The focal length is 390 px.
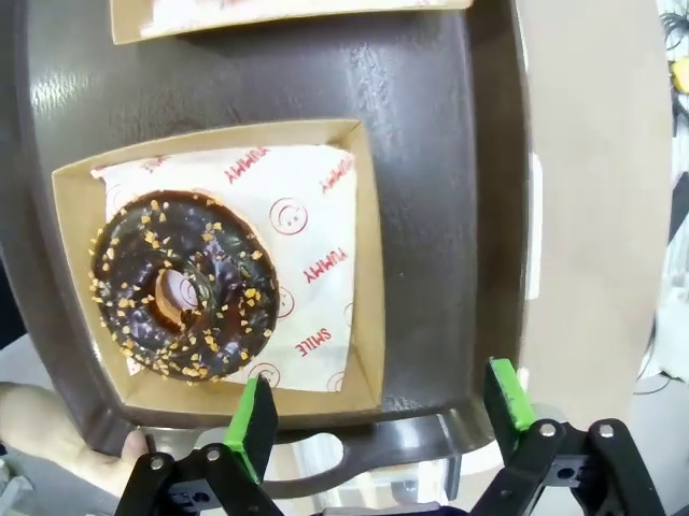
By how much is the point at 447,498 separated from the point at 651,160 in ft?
1.517

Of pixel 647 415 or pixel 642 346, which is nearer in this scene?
pixel 642 346

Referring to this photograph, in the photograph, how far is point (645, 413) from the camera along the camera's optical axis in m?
0.732

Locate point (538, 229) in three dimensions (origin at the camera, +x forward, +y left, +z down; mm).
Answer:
(405, -222, -39)

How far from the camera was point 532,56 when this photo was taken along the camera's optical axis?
1.126 ft

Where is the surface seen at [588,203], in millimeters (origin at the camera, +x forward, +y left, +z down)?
(396, -290, -71)

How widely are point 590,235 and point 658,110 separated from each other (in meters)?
0.201

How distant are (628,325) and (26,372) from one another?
86.89 inches

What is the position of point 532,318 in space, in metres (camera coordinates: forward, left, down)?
(0.443, -0.234, 0.068)

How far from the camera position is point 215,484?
78 millimetres

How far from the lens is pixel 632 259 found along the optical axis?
0.420 metres

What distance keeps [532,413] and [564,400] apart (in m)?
0.500

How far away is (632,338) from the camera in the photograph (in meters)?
0.461

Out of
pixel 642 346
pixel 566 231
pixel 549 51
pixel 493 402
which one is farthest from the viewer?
pixel 642 346

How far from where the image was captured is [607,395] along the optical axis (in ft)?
1.618

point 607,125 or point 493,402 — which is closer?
point 493,402

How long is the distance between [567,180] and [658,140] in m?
0.165

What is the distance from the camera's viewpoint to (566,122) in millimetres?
366

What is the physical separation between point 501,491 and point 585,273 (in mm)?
448

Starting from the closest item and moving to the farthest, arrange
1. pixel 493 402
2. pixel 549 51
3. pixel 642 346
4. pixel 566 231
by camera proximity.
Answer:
1. pixel 493 402
2. pixel 549 51
3. pixel 566 231
4. pixel 642 346

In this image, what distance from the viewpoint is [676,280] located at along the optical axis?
1.884 ft

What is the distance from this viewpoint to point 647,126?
36.2 centimetres
